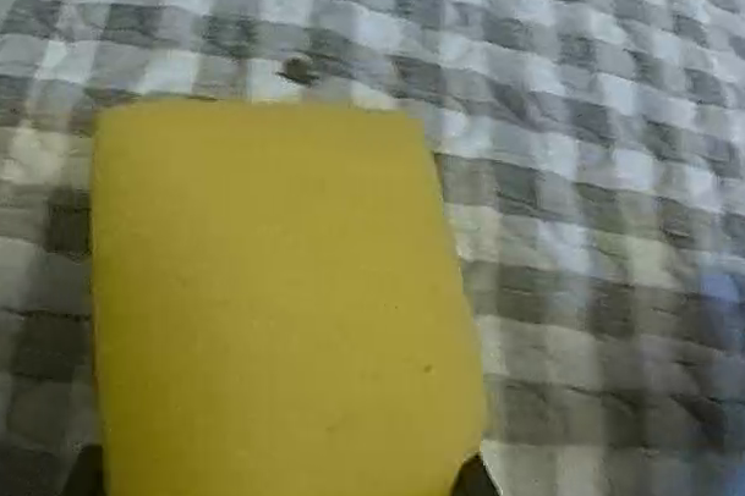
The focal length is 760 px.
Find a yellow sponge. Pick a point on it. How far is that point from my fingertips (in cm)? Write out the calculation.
Where the fingertips would meet: at (275, 477), depth: about 13.1 cm
Yellow sponge: at (278, 357), depth: about 10.5 cm
Ahead = object depth - fingertip depth = 10.5 - 13.1 = -2.6 cm
Right of the fingertips: about 0.1 cm
Down from the fingertips: about -2.4 cm
Total distance = sqrt(ahead^2 + right^2 + down^2) = sqrt((-2.6)^2 + 0.1^2 + (-2.4)^2) = 3.5 cm
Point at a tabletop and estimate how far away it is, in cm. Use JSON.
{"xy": [614, 3], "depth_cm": 26.0}
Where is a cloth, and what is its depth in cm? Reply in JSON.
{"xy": [302, 72], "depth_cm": 21.3}
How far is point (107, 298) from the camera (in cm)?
10.5
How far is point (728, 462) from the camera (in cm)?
18.6
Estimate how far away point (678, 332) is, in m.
0.201
